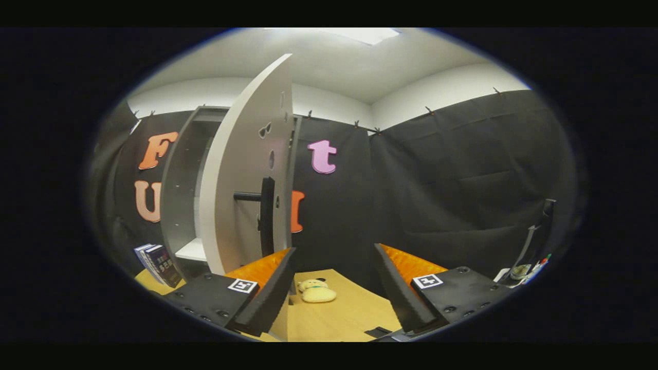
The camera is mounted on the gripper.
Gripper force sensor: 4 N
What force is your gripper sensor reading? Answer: My gripper force sensor reads 4 N.
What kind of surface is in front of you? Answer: A light wooden tabletop
The wooden table at x=349, y=313: less than 38 cm from camera? Answer: no
Say the depth of the surface at x=426, y=133. (in centimeters) Answer: 96 cm
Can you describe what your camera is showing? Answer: My two gripper fingers are in front of a grey cabinet with its door open, with a soft yellow object on a wooden surface and colourful letters on black cloth behind.
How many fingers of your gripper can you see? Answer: Two fingers
